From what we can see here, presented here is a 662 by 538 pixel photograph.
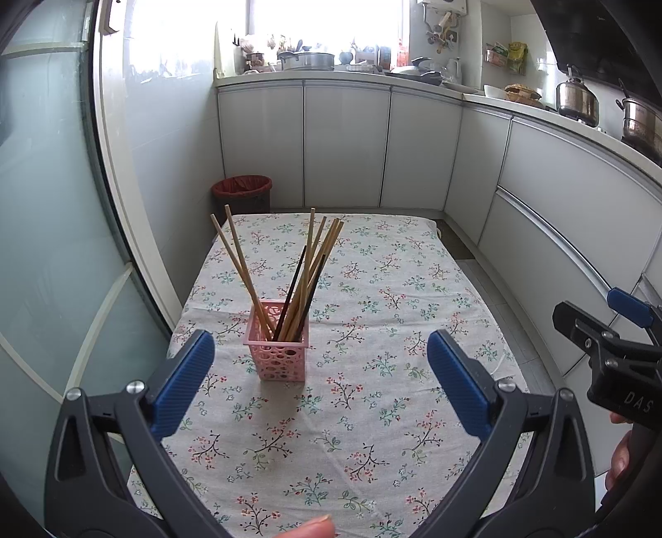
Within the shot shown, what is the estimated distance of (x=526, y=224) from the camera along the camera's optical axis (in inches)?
27.62

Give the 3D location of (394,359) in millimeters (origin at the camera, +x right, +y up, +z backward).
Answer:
(118, -155, -368)

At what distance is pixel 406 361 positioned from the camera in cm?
36.2

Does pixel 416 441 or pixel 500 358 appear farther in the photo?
pixel 500 358

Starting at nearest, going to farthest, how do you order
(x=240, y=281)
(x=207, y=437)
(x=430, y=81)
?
(x=207, y=437) → (x=240, y=281) → (x=430, y=81)

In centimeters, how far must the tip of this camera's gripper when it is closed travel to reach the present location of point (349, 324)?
31.0

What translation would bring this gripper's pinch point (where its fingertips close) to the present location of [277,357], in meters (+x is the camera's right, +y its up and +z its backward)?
(-0.051, -0.083, -0.161)

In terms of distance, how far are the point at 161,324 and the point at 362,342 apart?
38.1 centimetres

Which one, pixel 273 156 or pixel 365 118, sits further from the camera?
pixel 273 156

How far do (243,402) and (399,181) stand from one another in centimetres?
122.0

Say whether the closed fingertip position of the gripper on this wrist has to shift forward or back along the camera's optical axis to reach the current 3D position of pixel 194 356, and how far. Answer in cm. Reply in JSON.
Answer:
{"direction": "back", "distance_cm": 4.2}

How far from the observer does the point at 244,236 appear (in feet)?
2.07

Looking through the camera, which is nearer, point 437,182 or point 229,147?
point 229,147

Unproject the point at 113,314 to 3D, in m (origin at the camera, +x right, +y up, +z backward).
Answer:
(-0.309, -0.080, -0.282)

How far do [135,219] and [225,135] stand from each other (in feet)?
2.89

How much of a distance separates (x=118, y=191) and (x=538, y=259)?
1.14m

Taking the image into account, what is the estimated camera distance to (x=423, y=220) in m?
0.72

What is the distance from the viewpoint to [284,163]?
114.0 cm

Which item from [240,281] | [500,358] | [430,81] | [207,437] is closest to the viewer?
[207,437]

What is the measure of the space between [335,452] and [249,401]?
13.7 cm

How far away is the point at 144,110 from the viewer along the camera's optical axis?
0.44 metres

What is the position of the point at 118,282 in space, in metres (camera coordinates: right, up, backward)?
(-0.309, -0.034, -0.300)

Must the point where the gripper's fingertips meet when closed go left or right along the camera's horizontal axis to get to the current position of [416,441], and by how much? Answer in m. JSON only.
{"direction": "right", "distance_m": 0.128}

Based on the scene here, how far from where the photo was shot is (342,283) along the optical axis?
0.51 m

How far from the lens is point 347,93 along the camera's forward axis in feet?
3.12

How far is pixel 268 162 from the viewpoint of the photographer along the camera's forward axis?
1.13m

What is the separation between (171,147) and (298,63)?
0.69 m
